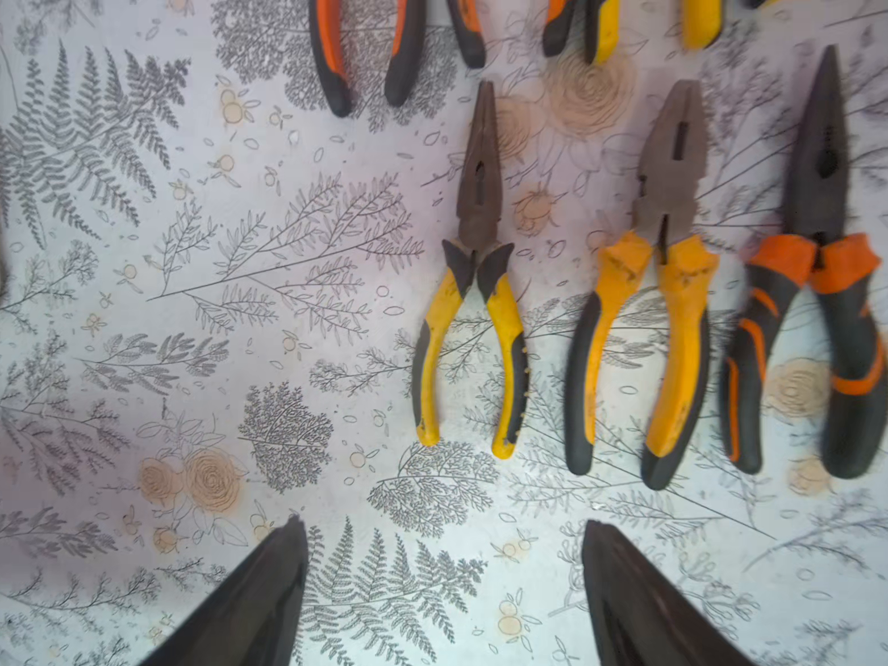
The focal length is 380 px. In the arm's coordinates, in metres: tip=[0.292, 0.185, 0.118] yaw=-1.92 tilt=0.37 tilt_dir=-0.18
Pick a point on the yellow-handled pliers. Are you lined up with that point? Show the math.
Yellow-handled pliers: at (672, 154)
Spot straight below the gripper: (454, 413)
Error right in the image ~ 0.090 m
Error up in the image ~ 0.115 m
Image right, in the arm's axes = (cos(yaw), sin(yaw)) = (cos(-1.92), sin(-1.92)) = (-0.342, -0.940)
Image up, in the arm's axes = (-sin(yaw), cos(yaw)) = (0.940, -0.342)
Move = error right * image right + error up * image up = 0.090 * (-0.342, -0.940) + 0.115 * (0.940, -0.342) = (0.077, -0.124) m
New position = tip + move = (0.292, 0.185) + (0.077, -0.124) = (0.369, 0.061) m
Distance to move = sqrt(0.077**2 + (-0.124)**2) = 0.146 m
Lined up (within 0.02 m)? 0.146 >= 0.02, so no
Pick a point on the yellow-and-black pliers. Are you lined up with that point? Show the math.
Yellow-and-black pliers: at (475, 257)
Spot straight below the gripper: (454, 413)
Error right in the image ~ 0.010 m
Error up in the image ~ 0.076 m
Image right, in the arm's axes = (cos(yaw), sin(yaw)) = (cos(-1.92), sin(-1.92)) = (-0.342, -0.940)
Image up, in the arm's axes = (-sin(yaw), cos(yaw)) = (0.940, -0.342)
Move = error right * image right + error up * image up = 0.010 * (-0.342, -0.940) + 0.076 * (0.940, -0.342) = (0.068, -0.035) m
New position = tip + move = (0.292, 0.185) + (0.068, -0.035) = (0.360, 0.150) m
Distance to move = sqrt(0.068**2 + (-0.035)**2) = 0.076 m
Lined up (within 0.02 m)? 0.076 >= 0.02, so no
